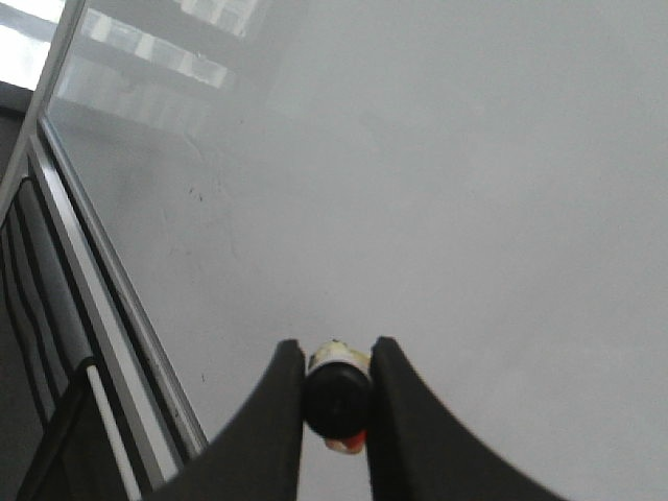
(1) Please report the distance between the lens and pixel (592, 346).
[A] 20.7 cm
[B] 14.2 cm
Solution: A
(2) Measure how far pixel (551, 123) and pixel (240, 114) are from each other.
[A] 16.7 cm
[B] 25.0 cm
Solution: B
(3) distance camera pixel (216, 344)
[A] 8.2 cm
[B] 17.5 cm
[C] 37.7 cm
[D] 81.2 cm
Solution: C
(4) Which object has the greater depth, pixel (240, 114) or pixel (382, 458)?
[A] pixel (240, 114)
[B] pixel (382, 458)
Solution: A
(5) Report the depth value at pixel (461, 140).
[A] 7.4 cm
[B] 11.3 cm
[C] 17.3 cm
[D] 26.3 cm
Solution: D
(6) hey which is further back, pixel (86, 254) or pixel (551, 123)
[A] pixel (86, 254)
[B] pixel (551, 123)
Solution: A
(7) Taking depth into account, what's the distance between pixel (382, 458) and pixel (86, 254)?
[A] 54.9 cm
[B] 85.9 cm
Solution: A
